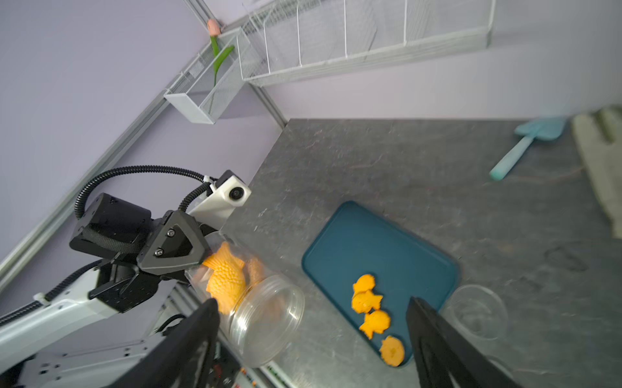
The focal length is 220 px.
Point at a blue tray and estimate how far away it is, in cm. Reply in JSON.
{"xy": [359, 245], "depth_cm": 53.5}
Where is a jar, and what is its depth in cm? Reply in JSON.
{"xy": [258, 298], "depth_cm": 17.8}
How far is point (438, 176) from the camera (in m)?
0.53
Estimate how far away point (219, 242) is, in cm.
23.9
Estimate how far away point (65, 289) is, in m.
0.29
